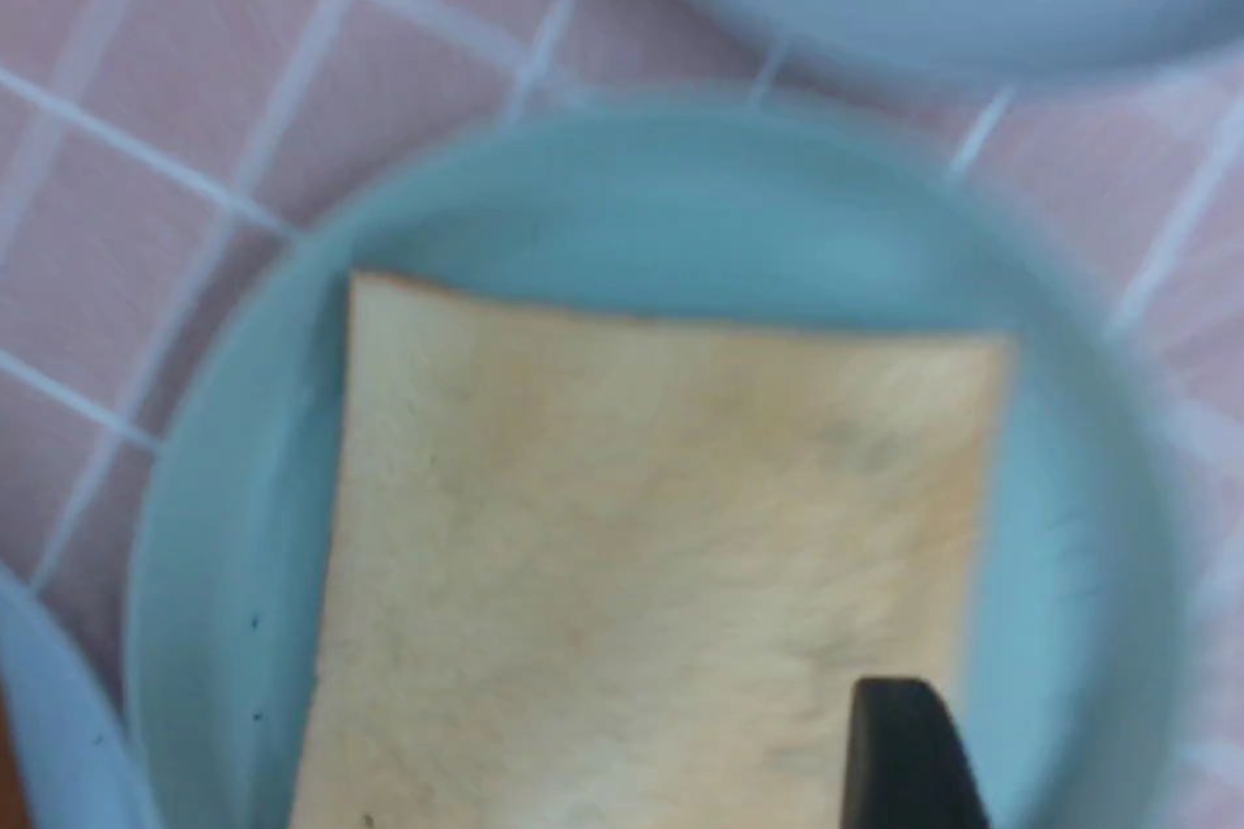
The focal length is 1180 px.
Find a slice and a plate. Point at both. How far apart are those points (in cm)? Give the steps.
Slice: at (654, 515), depth ≈ 20.9 cm
Plate: at (695, 208), depth ≈ 22.1 cm
Offset across the image ≈ 5.8 cm
Depth offset = 22.1 − 20.9 = 1.2 cm
Total distance = √(offset across the image² + depth offset²) = √(5.8² + 1.2²) = 5.9 cm
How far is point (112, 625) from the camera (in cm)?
24.0
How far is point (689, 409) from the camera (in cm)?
20.8
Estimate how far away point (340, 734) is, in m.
0.217
